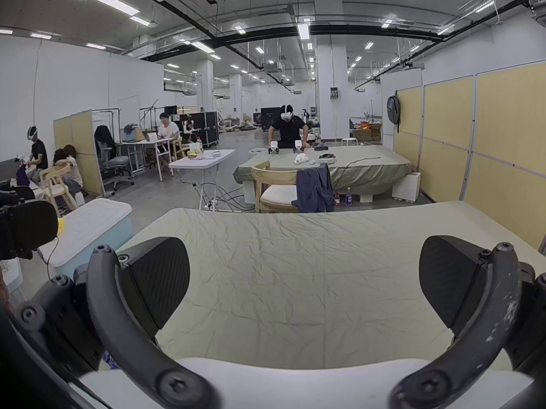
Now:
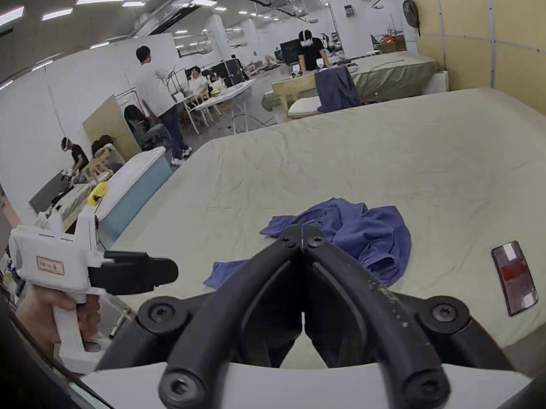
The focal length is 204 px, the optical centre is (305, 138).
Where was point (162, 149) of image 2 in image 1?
[128, 207]
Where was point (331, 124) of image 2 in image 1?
[306, 229]
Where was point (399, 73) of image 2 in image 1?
[374, 172]
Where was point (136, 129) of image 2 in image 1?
[101, 153]
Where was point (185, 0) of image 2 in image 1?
[186, 38]
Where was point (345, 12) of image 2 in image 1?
[330, 93]
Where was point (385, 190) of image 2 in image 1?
[357, 315]
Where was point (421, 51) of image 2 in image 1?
[396, 147]
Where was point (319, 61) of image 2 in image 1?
[297, 142]
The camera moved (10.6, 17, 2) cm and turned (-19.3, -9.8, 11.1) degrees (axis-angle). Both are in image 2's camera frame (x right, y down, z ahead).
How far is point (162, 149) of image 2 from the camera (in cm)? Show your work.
Same point in image 1: (128, 207)
Lens distortion: too large to triangulate
Depth by eye: about 99.7 cm
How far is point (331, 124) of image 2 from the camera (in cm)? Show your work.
Same point in image 1: (306, 229)
Lens distortion: too large to triangulate
Depth by eye: about 104.3 cm
